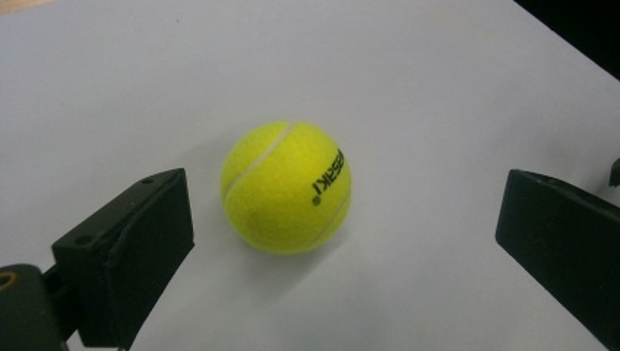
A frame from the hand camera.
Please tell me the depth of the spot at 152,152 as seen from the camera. 0.190 metres.
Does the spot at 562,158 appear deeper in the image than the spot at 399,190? Yes.
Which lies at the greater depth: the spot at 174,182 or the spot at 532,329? The spot at 532,329.
